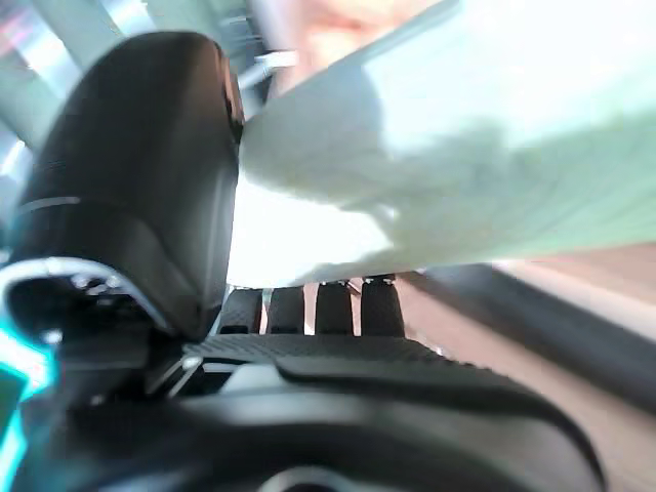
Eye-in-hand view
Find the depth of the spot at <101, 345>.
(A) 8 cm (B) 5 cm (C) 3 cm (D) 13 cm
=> B
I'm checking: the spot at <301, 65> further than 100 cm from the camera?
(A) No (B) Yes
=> A
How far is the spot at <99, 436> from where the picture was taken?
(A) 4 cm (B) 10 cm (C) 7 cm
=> A
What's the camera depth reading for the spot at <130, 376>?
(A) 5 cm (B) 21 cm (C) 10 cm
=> A
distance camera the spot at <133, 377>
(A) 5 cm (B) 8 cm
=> A
